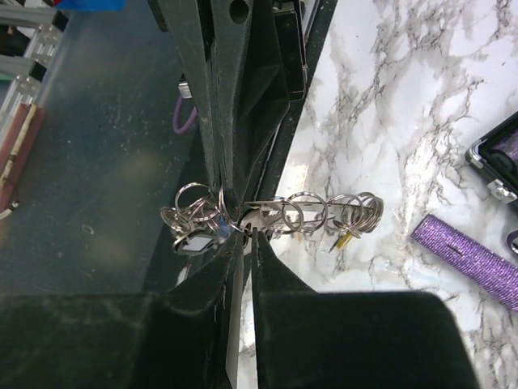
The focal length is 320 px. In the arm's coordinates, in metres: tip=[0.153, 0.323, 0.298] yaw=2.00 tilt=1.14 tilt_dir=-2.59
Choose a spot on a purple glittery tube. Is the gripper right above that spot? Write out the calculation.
Purple glittery tube: at (475, 261)
Going straight down, the gripper lands at: (310, 263)
Gap right in the image ≈ 0.180 m
Gap up in the image ≈ -0.004 m
Image right, in the arm's axes = (cos(yaw), sin(yaw)) = (cos(2.00), sin(2.00)) = (-0.416, 0.909)
Image up, in the arm's axes = (-sin(yaw), cos(yaw)) = (-0.909, -0.416)
Move = gap right × image right + gap up × image up = 0.180 × (-0.416, 0.909) + (-0.004) × (-0.909, -0.416) = (-0.071, 0.165) m
Goal = tip + move = (0.153, 0.323) + (-0.071, 0.165) = (0.082, 0.488) m
Distance to move = √((-0.071)² + 0.165²) = 0.180 m
Lined up (within 0.02 m)? 0.180 ≥ 0.02, so no
